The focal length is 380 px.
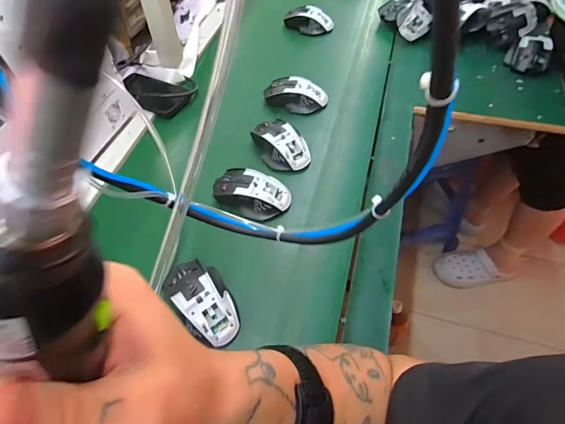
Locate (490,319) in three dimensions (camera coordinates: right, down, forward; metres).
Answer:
(0.662, 0.339, 1.302)

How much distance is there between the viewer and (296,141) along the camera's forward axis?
2.035 feet

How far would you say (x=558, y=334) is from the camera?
1377mm

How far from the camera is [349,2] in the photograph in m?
0.953

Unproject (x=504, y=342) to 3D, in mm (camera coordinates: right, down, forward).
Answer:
(687, 403, 1273)

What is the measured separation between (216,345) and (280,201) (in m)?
0.218

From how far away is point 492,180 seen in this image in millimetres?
1263

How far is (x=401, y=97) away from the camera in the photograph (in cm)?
70.7

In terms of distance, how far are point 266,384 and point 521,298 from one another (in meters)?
1.372

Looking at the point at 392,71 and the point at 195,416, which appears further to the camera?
the point at 392,71

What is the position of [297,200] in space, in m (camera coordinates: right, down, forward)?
(0.022, -0.020, 0.601)

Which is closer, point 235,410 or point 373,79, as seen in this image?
point 235,410

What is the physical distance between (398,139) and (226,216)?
399 mm

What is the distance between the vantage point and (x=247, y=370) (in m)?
0.208

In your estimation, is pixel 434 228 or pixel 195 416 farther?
pixel 434 228

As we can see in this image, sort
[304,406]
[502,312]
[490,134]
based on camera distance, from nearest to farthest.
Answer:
[304,406], [490,134], [502,312]

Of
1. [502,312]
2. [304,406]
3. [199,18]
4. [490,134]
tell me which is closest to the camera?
[304,406]

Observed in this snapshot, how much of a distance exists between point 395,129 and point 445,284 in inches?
32.55

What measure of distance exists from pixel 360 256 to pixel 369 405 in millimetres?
245

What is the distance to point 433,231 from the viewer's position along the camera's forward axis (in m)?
1.419

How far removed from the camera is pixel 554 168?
3.179 feet

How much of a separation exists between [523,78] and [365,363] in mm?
666

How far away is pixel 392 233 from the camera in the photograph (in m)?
0.525
